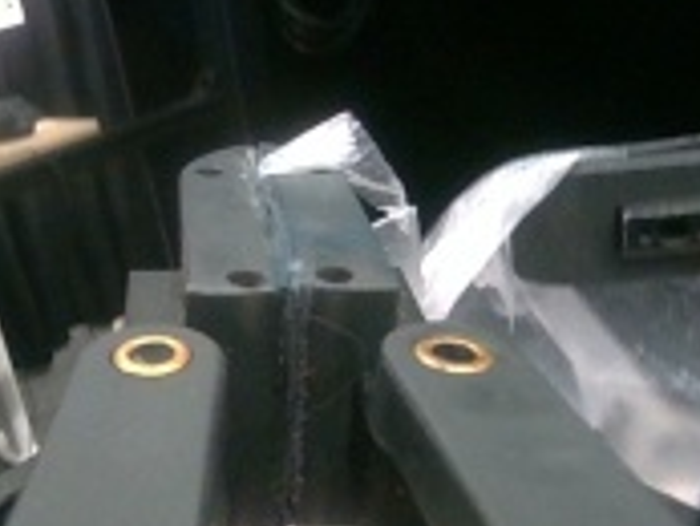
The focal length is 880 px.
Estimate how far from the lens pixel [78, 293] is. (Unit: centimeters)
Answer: Close to 213.3 centimeters.
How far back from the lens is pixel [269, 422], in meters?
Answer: Looks like 0.091 meters.
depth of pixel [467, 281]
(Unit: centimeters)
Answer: 18.2 centimeters, roughly.
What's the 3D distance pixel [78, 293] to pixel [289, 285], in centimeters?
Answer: Around 215.4 centimeters.
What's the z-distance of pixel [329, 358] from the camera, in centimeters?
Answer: It's 9.1 centimeters away.
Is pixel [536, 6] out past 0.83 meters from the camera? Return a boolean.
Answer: True
